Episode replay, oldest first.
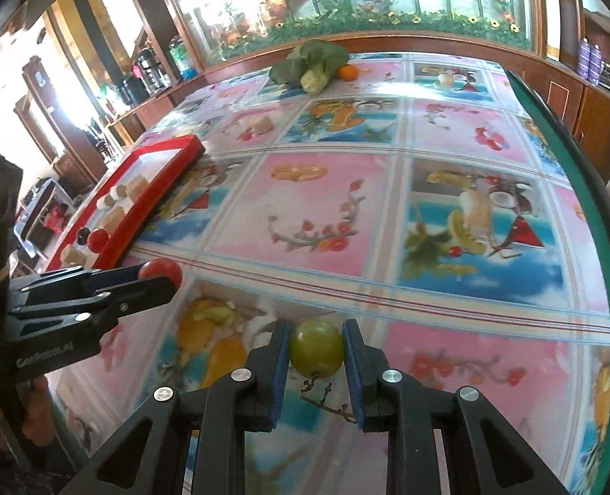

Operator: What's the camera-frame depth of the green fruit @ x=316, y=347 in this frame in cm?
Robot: 10.2
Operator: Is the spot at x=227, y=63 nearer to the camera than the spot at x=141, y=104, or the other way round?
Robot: spot at x=227, y=63
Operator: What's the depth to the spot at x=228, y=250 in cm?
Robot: 19.3
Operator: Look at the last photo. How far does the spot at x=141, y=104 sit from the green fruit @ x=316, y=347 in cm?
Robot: 192.5
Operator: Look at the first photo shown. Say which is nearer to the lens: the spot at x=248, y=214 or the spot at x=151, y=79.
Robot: spot at x=248, y=214
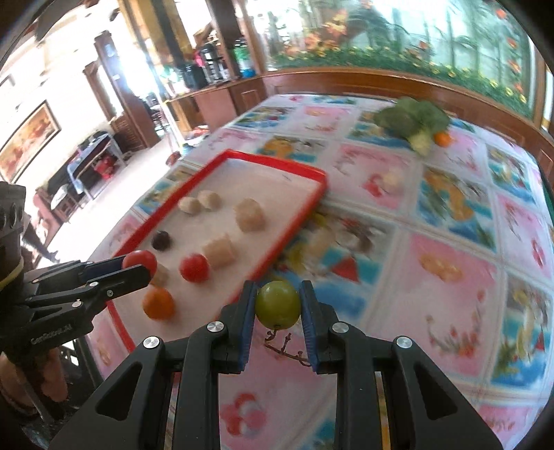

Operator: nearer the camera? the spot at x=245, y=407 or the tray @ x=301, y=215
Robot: spot at x=245, y=407
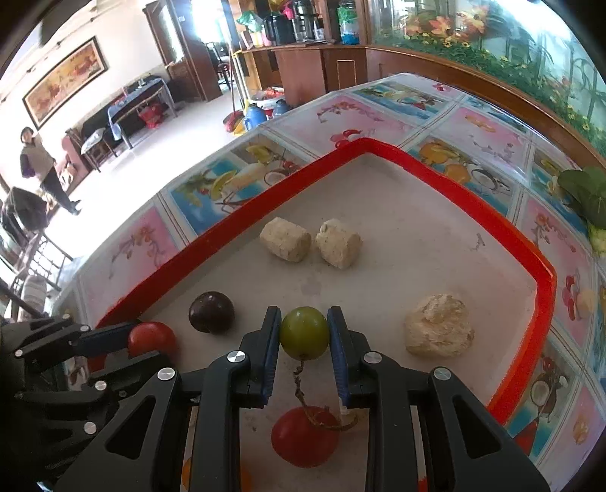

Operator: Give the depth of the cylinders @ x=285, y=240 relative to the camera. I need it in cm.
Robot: 14.1
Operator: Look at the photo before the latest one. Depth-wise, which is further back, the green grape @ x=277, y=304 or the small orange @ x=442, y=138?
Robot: small orange
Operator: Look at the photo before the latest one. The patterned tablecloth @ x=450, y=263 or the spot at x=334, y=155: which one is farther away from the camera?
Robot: spot at x=334, y=155
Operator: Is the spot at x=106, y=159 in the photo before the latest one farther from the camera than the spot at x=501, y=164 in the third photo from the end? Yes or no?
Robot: Yes
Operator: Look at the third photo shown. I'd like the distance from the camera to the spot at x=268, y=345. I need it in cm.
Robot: 8.8
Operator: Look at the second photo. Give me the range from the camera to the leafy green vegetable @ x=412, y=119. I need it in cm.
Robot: 25.9
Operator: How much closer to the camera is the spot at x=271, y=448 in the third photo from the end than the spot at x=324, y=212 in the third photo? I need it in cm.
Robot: 6.9
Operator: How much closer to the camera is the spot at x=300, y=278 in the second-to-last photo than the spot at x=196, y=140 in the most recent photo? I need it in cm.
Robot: 181.4
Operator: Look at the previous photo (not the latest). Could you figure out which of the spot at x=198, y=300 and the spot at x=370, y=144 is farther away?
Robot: spot at x=370, y=144
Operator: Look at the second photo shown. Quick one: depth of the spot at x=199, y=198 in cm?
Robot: 28.6
